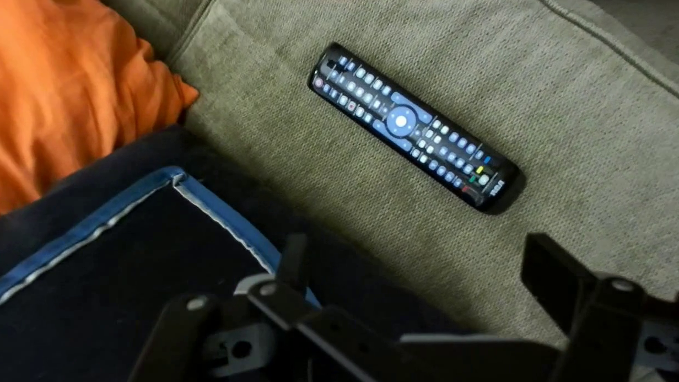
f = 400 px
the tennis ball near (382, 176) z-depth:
no tennis ball visible
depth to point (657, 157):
30.4 centimeters
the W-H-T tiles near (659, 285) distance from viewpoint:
not visible
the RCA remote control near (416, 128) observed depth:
33.0 centimeters
